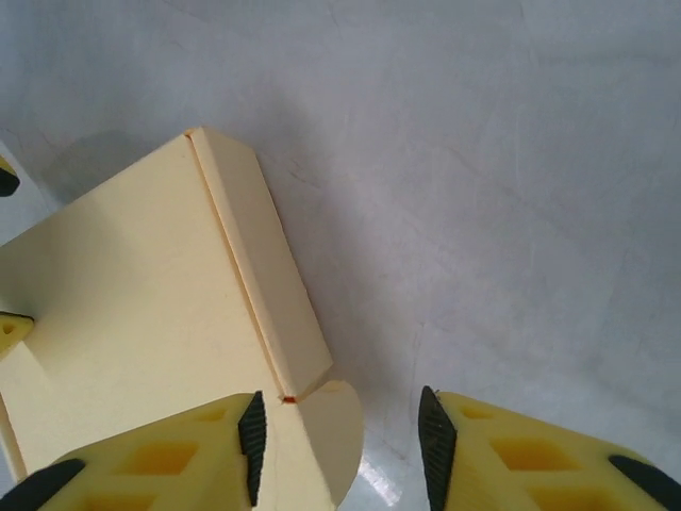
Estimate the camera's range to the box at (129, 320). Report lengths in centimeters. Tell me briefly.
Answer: From the viewpoint of this photo, the box at (129, 320) is 16.1 cm away.
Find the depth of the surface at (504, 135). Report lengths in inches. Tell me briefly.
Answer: In camera coordinates, the surface at (504, 135) has a depth of 6.1 in.
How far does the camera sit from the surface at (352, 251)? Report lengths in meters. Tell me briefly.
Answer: The range from the camera to the surface at (352, 251) is 0.176 m.
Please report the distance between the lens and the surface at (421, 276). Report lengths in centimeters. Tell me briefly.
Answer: The distance from the camera to the surface at (421, 276) is 16.7 cm.
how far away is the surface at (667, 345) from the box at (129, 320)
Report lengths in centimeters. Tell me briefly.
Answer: The surface at (667, 345) lies at a distance from the box at (129, 320) of about 19.5 cm.
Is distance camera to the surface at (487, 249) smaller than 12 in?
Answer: yes
